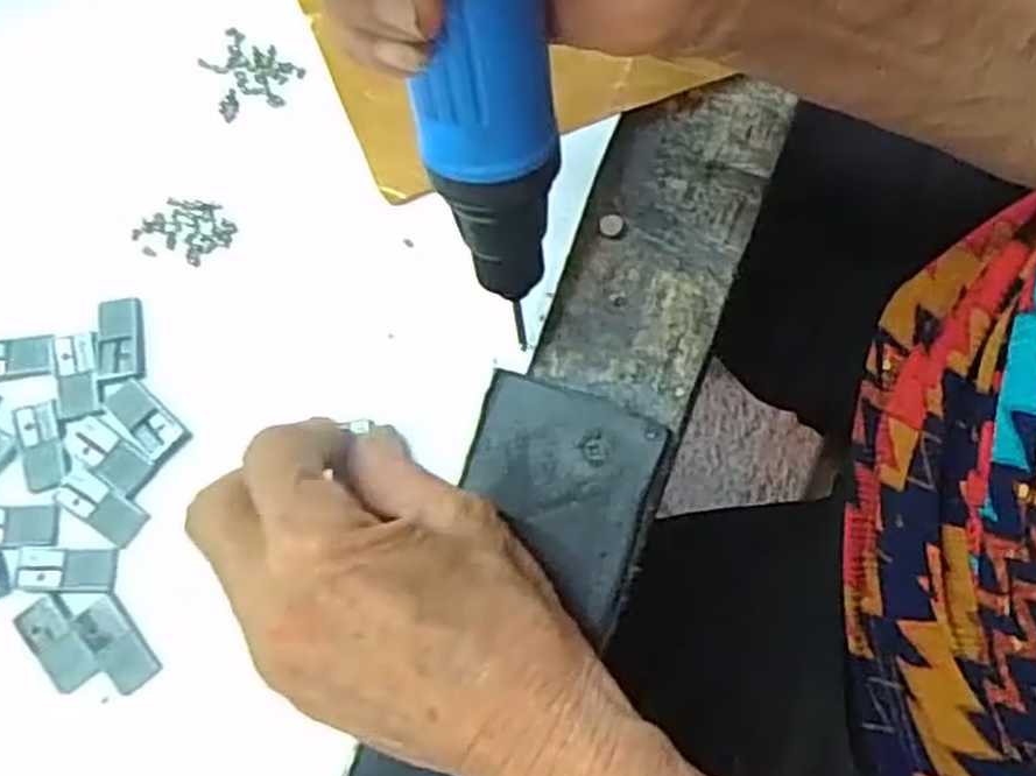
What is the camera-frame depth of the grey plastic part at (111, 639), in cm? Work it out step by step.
Edge pixels: (91, 605), (143, 685)
Actual size parallel to the image plane ≈ 2.8 cm
Size in the image = √((143 - 91)² + (685 - 605)²) = 95 px
Focal length ≈ 900 px
Distance from the camera = focal length × actual size / size in the image = 900 × 2.8 / 95 = 26.5 cm
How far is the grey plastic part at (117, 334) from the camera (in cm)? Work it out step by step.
Edge pixels: (118, 299), (121, 379)
Actual size parallel to the image plane ≈ 2.6 cm
Size in the image = √((121 - 118)² + (379 - 299)²) = 80 px
Distance from the camera = focal length × actual size / size in the image = 900 × 2.6 / 80 = 29.2 cm
